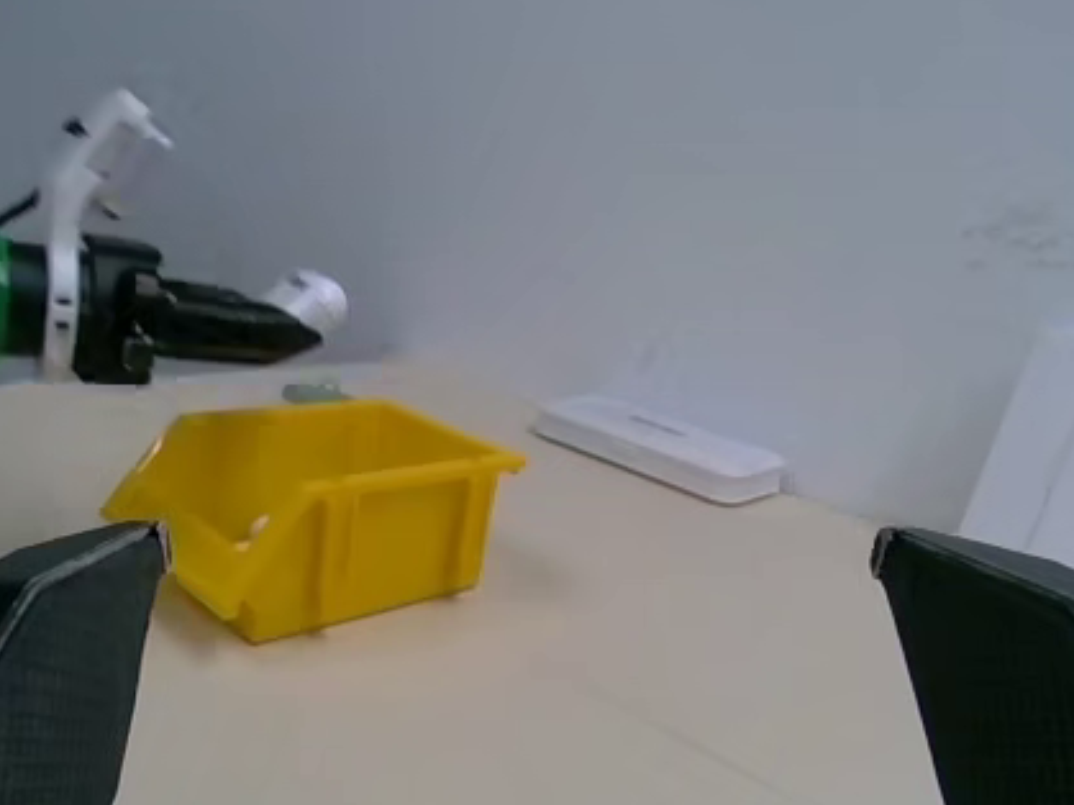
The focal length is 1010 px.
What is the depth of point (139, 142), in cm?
43.5
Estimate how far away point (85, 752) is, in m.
0.08
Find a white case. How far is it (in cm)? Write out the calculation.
Pixel: (711, 467)
Endpoints: (545, 408), (777, 489)
Span in pixels = √((777 - 545)² + (489 - 408)²) = 246 px
Actual span ≈ 20.0 cm
Depth = focal length × actual span / span in pixels = 1010 × 20.0 / 246 = 82.1 cm
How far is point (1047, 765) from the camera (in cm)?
7.2
